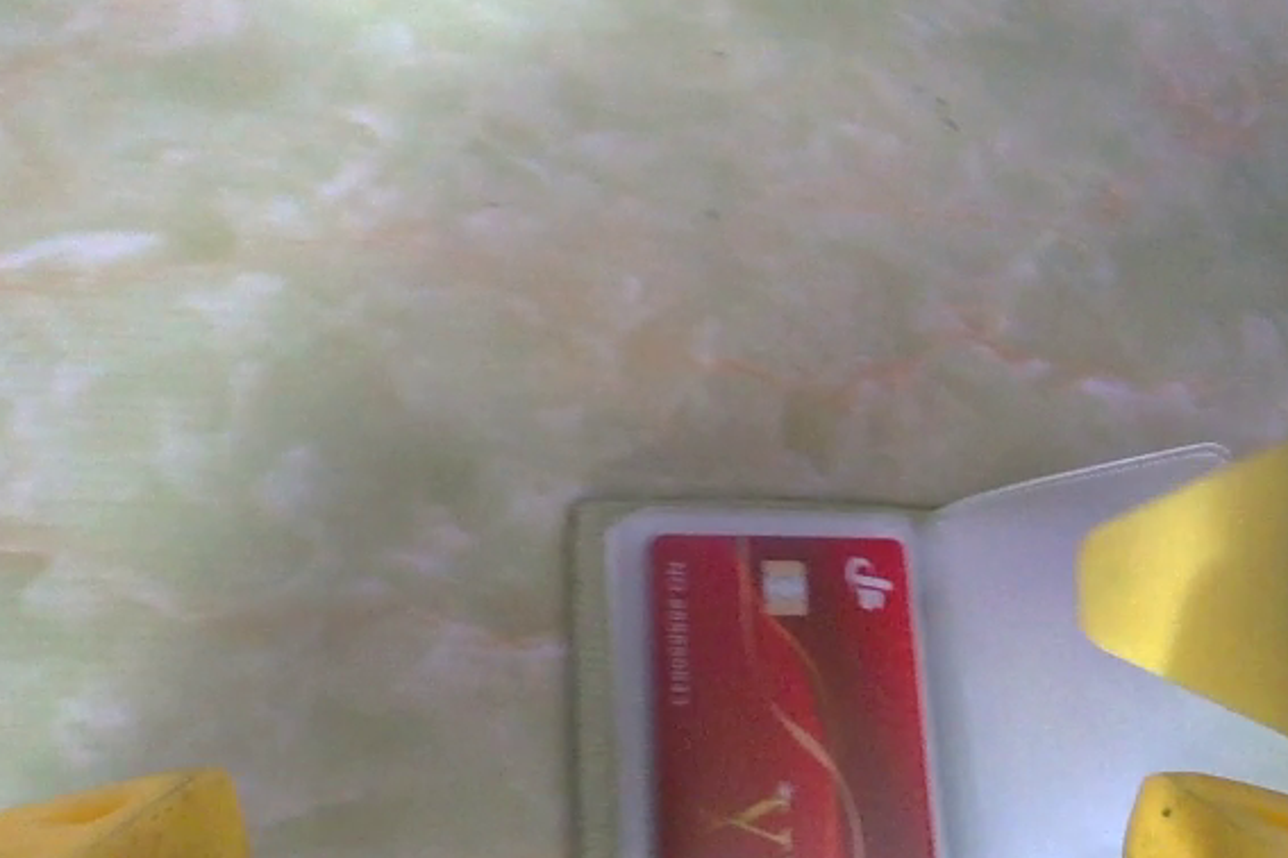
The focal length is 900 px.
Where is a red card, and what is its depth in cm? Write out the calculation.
Position in the image: (796, 827)
Edge pixels: (656, 777), (924, 770)
Size in the image = √((924 − 656)² + (777 − 770)²) = 268 px
Physical size ≈ 5.3 cm
Distance = focal length × physical size ÷ size in the image = 900 × 5.3 ÷ 268 = 17.8 cm
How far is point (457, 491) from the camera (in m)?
0.180
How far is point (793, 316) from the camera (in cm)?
21.1
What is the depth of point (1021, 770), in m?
0.181
